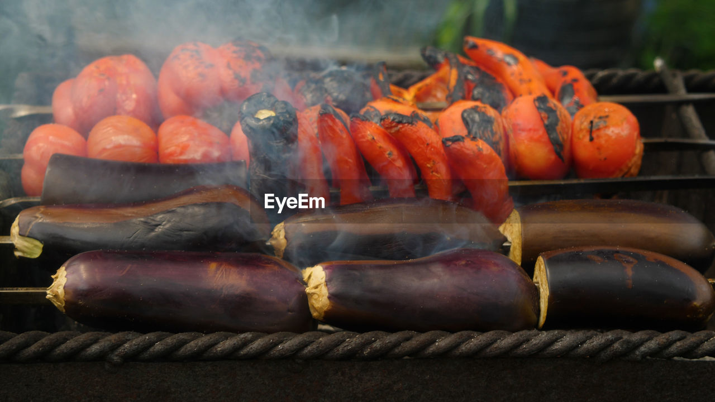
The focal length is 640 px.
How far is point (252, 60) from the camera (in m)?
0.614
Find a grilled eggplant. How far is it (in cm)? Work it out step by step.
Position in the image: (182, 291)
Opposite edges: (49, 287), (306, 300)
Size in the image = √((306 − 49)² + (300 − 287)²) = 257 px
Actual size ≈ 17.5 cm
Distance = focal length × actual size ÷ size in the image = 640 × 17.5 ÷ 257 = 43.6 cm
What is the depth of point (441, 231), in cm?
48.1
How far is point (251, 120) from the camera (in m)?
0.480
